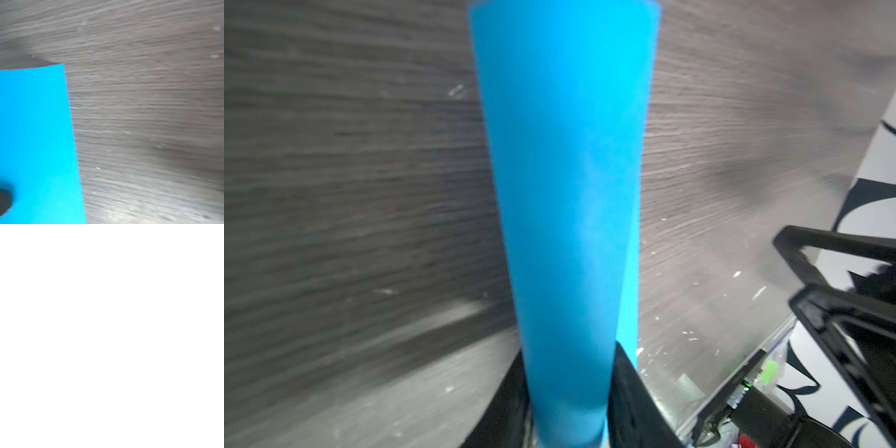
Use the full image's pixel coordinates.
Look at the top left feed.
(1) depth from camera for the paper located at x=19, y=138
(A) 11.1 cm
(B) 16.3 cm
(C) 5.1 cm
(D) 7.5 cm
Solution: B
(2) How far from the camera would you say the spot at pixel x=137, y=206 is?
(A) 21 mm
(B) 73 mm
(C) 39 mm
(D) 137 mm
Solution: D
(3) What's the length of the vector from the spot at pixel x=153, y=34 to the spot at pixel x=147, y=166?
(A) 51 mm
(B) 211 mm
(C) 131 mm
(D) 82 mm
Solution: D
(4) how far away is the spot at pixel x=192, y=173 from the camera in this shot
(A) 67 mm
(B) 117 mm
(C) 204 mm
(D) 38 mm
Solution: B
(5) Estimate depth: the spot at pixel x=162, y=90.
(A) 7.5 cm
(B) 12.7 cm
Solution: B
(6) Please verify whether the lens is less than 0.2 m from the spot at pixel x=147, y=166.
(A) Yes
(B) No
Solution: A
